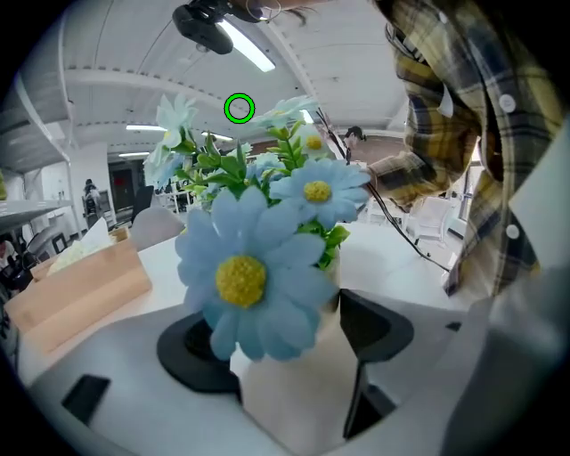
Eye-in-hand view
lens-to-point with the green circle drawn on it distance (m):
2.70
